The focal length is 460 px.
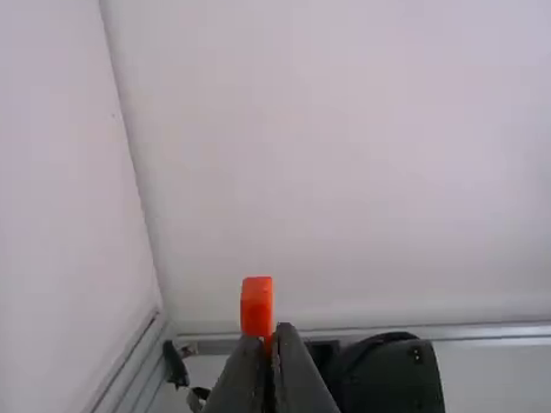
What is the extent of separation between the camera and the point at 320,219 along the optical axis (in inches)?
35.93

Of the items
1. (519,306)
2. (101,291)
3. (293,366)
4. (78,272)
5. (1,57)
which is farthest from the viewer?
(519,306)

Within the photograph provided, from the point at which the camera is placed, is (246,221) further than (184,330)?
No

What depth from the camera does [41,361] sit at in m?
0.610

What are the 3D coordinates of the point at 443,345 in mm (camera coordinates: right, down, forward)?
(337, 279, 941)

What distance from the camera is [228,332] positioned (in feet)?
3.321

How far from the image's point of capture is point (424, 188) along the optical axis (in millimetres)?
865

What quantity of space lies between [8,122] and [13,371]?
310 millimetres

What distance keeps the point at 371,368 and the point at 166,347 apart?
0.723m

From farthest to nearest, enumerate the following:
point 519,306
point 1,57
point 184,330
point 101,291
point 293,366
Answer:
1. point 184,330
2. point 519,306
3. point 101,291
4. point 1,57
5. point 293,366

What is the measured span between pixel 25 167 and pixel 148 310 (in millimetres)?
442

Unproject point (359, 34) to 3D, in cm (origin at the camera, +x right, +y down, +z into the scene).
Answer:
(14.7, -30.1, 79.3)

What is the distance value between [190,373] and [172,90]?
2.011ft

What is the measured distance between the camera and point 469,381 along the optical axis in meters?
0.962

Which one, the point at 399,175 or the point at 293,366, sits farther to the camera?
the point at 399,175

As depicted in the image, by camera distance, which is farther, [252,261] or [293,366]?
[252,261]

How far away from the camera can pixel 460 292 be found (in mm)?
921

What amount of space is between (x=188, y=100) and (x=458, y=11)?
504 millimetres

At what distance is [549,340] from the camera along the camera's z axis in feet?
2.893

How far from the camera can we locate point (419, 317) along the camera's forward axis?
0.950 metres

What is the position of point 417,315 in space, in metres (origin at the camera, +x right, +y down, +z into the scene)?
(0.288, 0.222, 0.950)

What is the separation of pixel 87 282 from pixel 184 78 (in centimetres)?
40.8

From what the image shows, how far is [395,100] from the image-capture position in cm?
82.1
